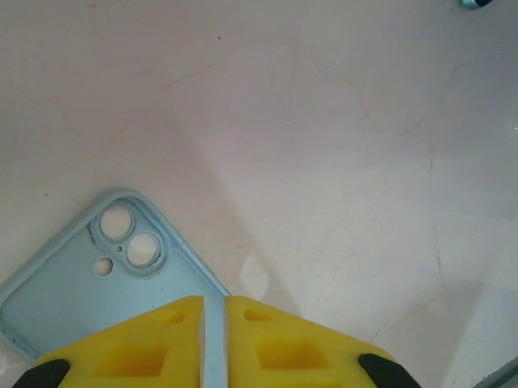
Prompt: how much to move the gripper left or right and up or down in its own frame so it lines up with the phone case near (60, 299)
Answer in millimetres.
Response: left: 61, down: 44

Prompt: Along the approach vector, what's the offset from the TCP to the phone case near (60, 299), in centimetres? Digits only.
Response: 5.0

